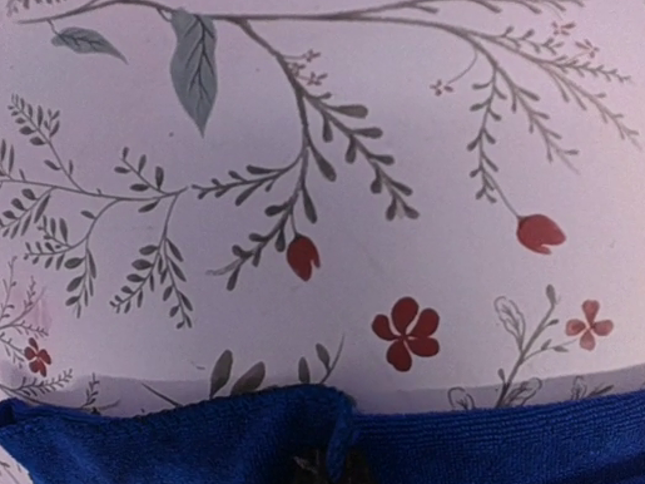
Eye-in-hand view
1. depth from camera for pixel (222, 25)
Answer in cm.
10.6 centimetres
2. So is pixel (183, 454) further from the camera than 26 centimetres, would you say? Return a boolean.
false
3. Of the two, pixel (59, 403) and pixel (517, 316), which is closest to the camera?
pixel (517, 316)
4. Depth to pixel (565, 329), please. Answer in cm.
9.0 centimetres
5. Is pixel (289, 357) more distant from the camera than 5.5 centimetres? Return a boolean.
true
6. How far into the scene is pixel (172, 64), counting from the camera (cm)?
11.0 centimetres
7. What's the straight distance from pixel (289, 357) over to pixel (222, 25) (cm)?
9.1 centimetres
